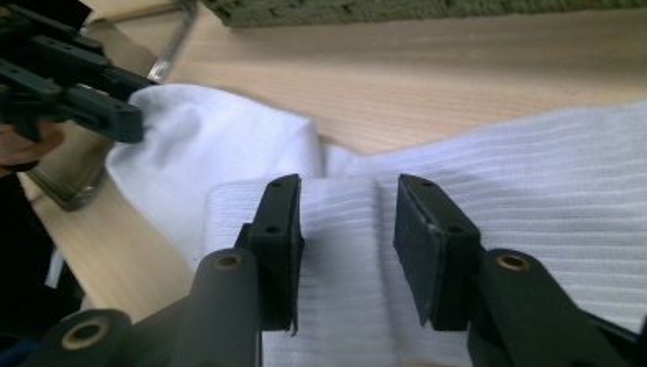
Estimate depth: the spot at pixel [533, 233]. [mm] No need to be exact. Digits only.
102
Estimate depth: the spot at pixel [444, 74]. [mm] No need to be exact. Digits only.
138
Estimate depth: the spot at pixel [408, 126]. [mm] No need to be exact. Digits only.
137
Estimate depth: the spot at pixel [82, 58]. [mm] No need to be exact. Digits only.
220
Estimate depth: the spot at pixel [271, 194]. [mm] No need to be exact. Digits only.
89
